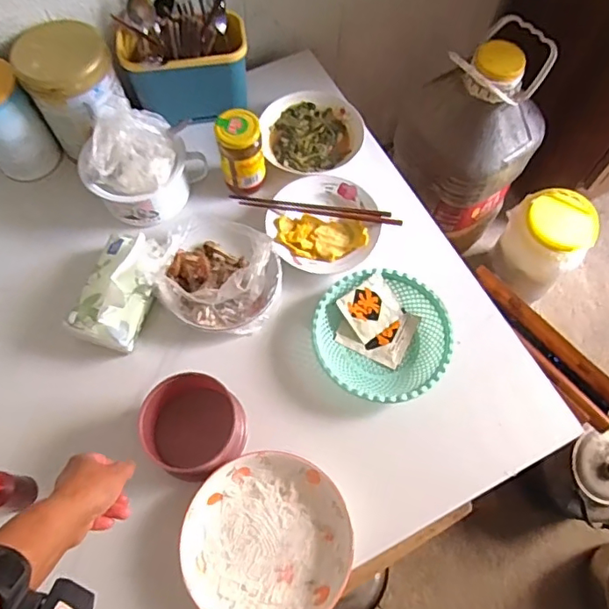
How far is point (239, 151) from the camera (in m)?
0.753
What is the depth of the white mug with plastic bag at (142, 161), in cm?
78.1
